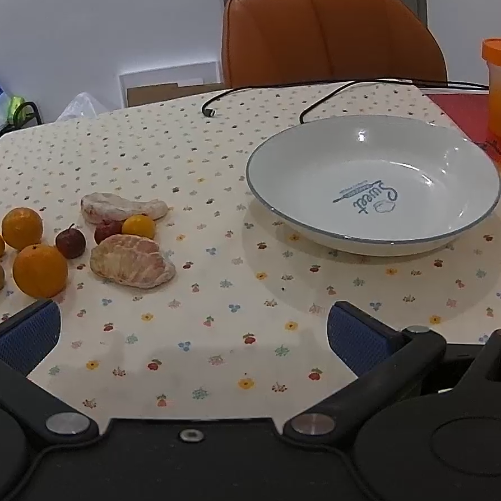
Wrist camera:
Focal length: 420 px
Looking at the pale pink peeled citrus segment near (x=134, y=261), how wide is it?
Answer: 3.7 centimeters
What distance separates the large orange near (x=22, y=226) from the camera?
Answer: 34.8 centimeters
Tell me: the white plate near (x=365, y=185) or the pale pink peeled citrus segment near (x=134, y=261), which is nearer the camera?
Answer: The pale pink peeled citrus segment
